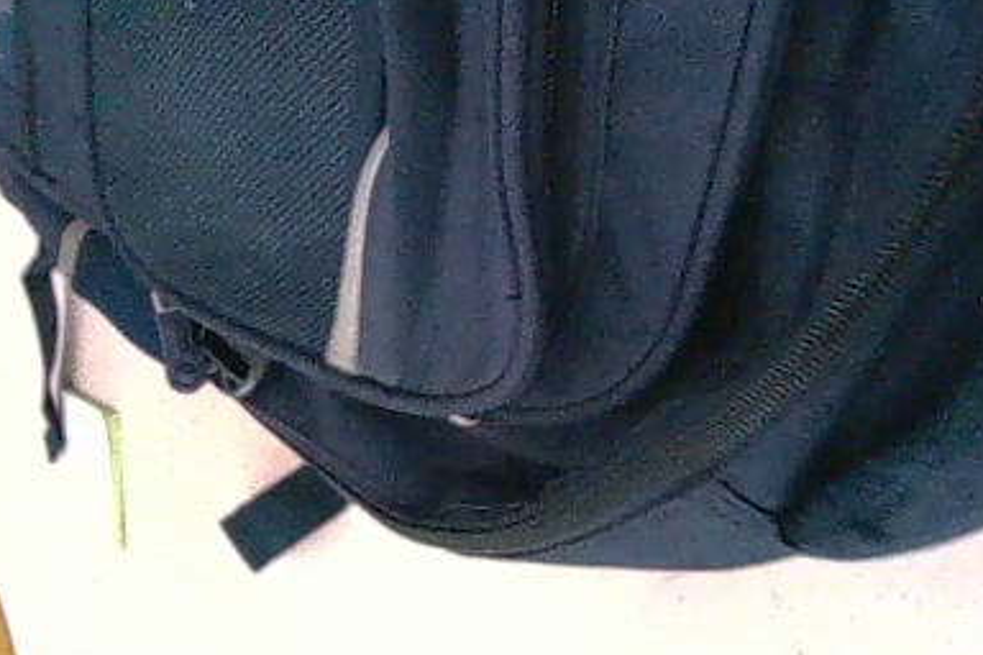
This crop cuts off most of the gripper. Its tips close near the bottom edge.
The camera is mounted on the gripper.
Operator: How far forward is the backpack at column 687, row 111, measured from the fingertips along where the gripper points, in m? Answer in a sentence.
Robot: Measured along the approach axis, the fingertips are short of the backpack at column 687, row 111 by 0.104 m.
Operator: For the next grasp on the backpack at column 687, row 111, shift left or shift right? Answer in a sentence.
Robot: To center on the backpack at column 687, row 111, the arm must translate right.
